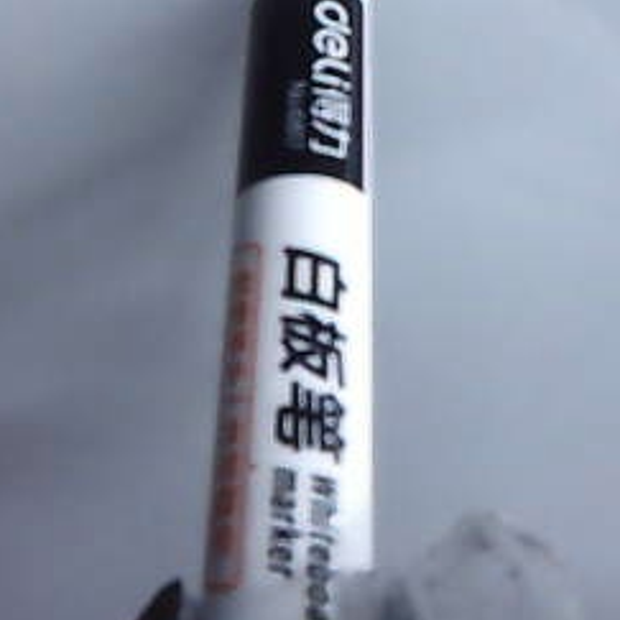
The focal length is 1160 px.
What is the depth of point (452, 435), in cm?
18.8
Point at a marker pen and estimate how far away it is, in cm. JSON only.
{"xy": [292, 488], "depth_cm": 9.9}
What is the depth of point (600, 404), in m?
0.177
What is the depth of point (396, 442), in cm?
19.2
